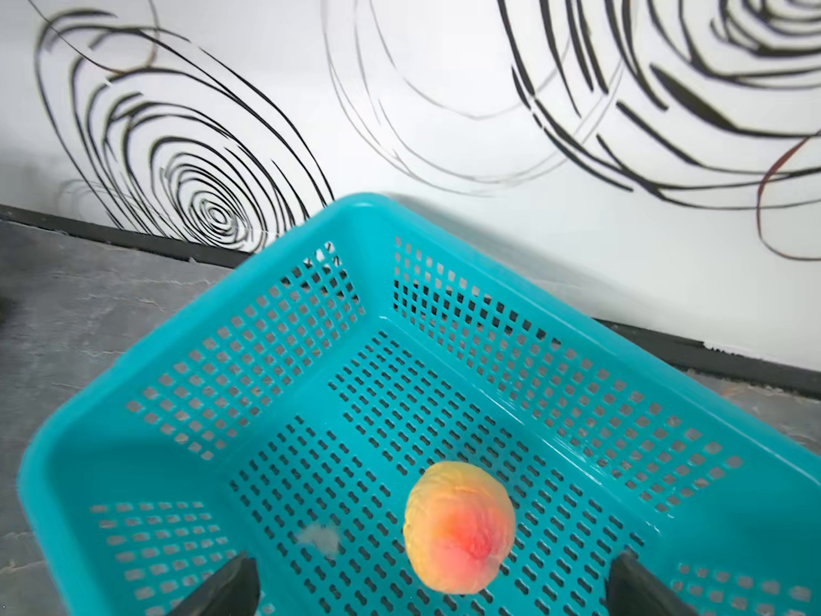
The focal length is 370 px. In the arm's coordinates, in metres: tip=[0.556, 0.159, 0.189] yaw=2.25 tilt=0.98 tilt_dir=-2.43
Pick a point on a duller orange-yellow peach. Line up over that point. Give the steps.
Duller orange-yellow peach: pixel (459, 528)
Where the gripper would land: (445, 542)
Offset right in the picture ≈ 0.007 m
Offset up in the picture ≈ 0.006 m
Picture right, in the arm's axes = (cos(yaw), sin(yaw)) = (cos(2.25), sin(2.25)) = (-0.628, 0.778)
Picture up, in the arm's axes = (-sin(yaw), cos(yaw)) = (-0.778, -0.628)
Move = offset right × picture right + offset up × picture up = 0.007 × (-0.628, 0.778) + 0.006 × (-0.778, -0.628) = (-0.009, 0.002) m
Target = tip + move = (0.556, 0.159) + (-0.009, 0.002) = (0.547, 0.161) m
Distance to move = √((-0.009)² + 0.002²) = 0.009 m
Already lined up (within 0.02 m)? 0.009 < 0.02, so yes
